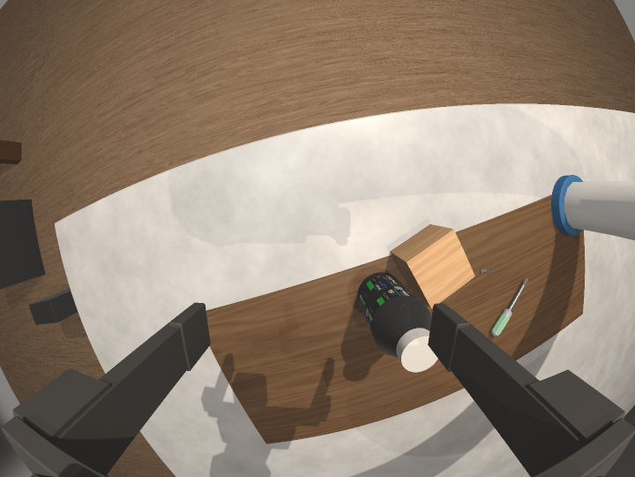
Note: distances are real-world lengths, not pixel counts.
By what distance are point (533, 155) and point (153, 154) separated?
58.09 inches

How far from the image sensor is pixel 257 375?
12.27 inches

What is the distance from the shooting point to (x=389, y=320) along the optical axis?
196 millimetres

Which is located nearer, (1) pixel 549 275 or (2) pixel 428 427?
(1) pixel 549 275

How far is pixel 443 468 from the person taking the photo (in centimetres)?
34.9

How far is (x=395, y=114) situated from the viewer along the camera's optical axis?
273 mm

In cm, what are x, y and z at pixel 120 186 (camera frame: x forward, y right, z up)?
(118.2, -107.3, 28.1)

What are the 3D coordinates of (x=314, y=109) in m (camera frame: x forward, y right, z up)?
(1.149, -0.014, 0.596)

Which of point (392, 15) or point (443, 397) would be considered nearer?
point (443, 397)

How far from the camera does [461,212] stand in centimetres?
28.7

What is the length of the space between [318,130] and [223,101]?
1118mm

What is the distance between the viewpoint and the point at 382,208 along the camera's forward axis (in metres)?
0.286

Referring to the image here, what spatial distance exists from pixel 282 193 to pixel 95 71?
6.216 feet

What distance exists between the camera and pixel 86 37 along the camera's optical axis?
3.375 feet

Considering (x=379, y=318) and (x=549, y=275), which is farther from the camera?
(x=549, y=275)

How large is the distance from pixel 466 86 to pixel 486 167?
1260 millimetres

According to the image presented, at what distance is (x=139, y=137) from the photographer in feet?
3.772
